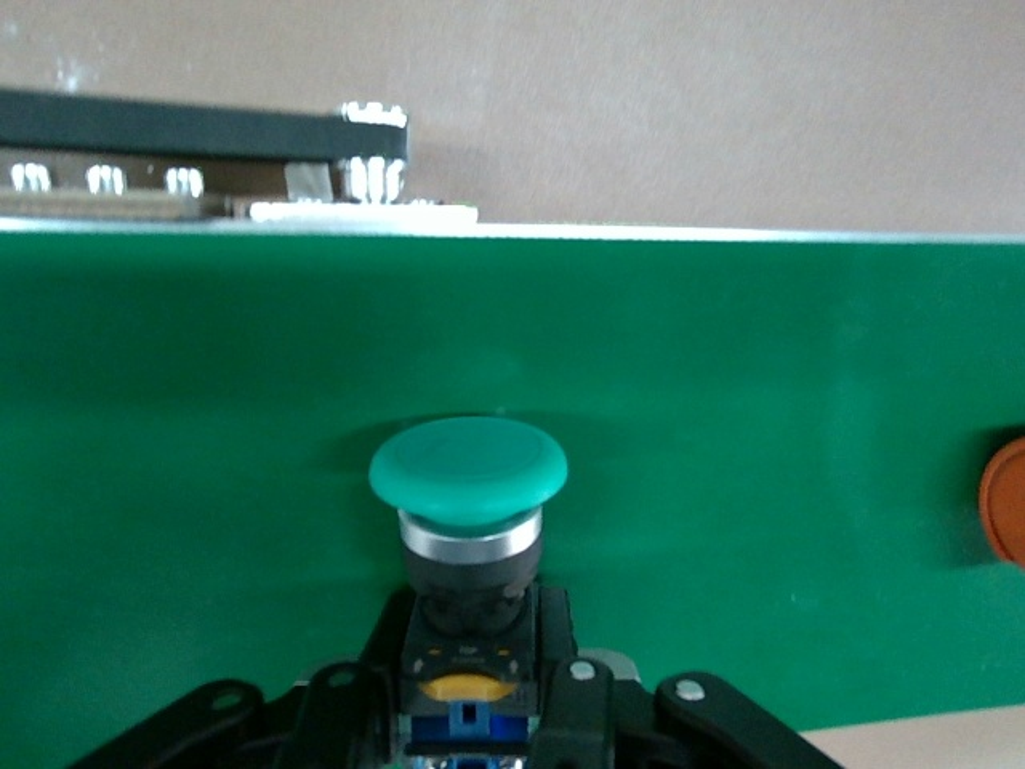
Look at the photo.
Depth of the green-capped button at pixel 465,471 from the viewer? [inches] About 4.8 inches.
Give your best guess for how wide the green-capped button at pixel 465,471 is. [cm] About 3.9 centimeters.
